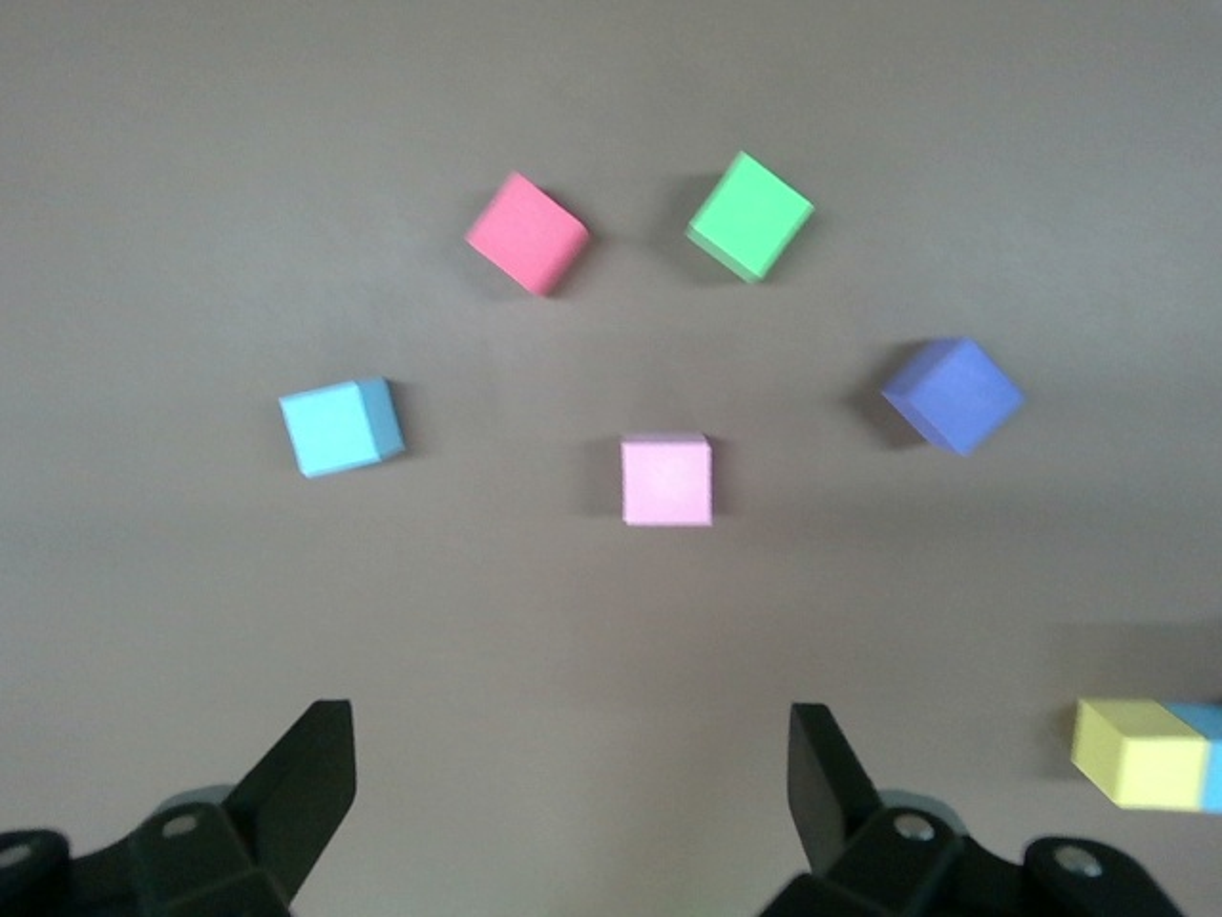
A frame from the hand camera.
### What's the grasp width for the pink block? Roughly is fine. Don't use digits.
Sixty-nine millimetres.

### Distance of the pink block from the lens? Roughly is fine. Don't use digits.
Five hundred forty-four millimetres.

